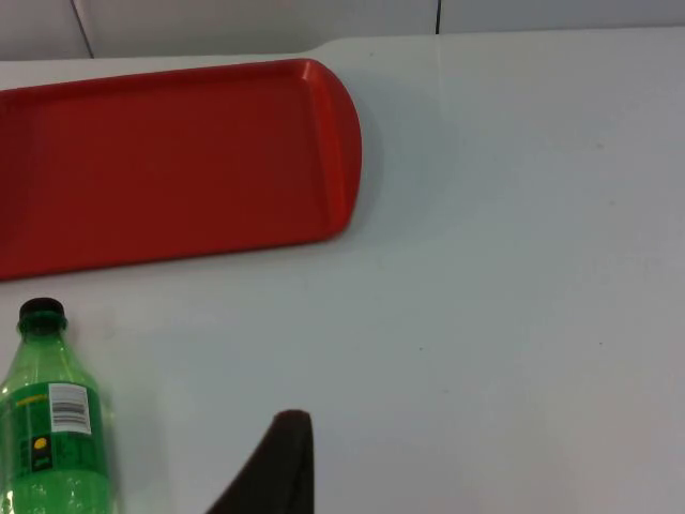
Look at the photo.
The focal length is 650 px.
**Which one is deeper in the image, point 222,455 or point 412,200?
Options: point 222,455 | point 412,200**
point 412,200

**What's the depth of point 486,394 in this frame?
Options: 23.0 centimetres | 43.4 centimetres**
43.4 centimetres

**Along the viewing direction, how far away is point 264,166?
Options: 126.2 centimetres | 59.2 centimetres**
59.2 centimetres

**Identify whichever of point 77,53 and point 592,146 lies farther from the camera.
Options: point 77,53 | point 592,146**
point 77,53

